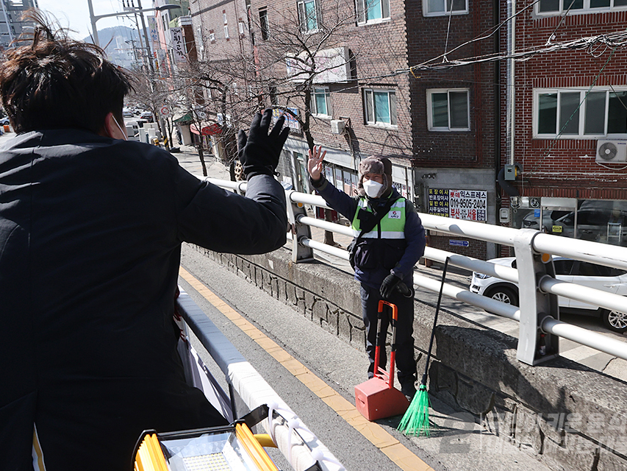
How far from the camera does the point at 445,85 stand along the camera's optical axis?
20.1 metres

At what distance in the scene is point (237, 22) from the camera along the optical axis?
34646mm

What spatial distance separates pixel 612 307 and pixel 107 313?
96.8 inches

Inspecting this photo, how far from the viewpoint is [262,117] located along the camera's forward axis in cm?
198

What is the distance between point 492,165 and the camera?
20373 mm

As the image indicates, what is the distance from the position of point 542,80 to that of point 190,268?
14.9m

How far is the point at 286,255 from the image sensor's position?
630 cm

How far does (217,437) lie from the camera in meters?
1.33

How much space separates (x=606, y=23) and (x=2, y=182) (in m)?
19.5

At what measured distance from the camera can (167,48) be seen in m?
54.6

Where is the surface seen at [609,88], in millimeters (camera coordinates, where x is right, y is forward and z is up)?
(8995, 17774, 4454)

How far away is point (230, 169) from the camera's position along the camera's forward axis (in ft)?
88.2

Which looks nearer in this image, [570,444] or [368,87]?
[570,444]

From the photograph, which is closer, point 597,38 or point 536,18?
point 597,38

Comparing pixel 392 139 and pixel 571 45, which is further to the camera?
pixel 392 139

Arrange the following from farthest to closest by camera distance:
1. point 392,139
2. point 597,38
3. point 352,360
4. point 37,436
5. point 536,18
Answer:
point 392,139 > point 536,18 > point 597,38 > point 352,360 > point 37,436

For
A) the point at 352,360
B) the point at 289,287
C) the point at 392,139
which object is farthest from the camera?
the point at 392,139

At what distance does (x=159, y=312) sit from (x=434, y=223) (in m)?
2.93

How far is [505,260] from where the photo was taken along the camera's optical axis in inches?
577

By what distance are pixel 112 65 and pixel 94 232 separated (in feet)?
1.81

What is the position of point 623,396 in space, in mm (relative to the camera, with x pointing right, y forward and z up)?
(1520, 2868, -787)

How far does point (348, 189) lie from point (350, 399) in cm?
2172

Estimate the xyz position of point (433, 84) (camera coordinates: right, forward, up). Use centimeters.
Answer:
(414, 2015, 522)
